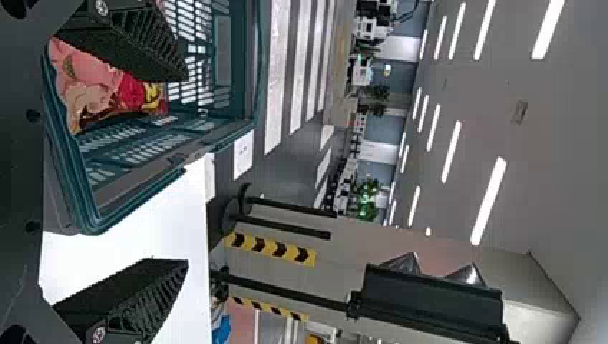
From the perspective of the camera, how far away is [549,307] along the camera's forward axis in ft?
7.293

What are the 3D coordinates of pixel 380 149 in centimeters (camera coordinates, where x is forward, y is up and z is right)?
(1467.9, 98.5, 360.7)

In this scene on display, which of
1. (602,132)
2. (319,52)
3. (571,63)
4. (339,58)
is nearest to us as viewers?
(602,132)

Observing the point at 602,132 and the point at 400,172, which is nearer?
the point at 602,132

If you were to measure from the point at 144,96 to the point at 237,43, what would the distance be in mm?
138

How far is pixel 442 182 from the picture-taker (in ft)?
21.133

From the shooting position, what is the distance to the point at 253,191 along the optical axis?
125.72 inches

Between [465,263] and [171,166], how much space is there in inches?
115.00

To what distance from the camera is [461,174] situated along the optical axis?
530.1 centimetres

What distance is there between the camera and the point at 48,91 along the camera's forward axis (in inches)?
6.45

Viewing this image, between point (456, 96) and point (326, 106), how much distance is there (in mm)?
2731

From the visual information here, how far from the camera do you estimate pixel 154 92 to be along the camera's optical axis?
375 millimetres

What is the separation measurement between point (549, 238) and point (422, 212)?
518.6 centimetres

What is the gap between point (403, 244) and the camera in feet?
9.370

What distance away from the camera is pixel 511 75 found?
3.971 m

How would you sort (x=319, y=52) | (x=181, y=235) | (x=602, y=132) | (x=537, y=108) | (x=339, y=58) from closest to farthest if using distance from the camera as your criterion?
(x=181, y=235)
(x=602, y=132)
(x=537, y=108)
(x=319, y=52)
(x=339, y=58)

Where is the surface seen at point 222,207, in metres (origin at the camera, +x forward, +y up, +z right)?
(2.549, -0.300, -0.665)

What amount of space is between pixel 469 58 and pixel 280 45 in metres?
4.563

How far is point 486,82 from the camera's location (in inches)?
190.20

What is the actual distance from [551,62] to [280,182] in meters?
3.264

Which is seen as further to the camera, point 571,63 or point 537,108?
point 537,108

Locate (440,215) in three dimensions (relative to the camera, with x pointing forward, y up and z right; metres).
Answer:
(6.085, -0.887, 2.683)

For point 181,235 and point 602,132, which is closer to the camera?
point 181,235
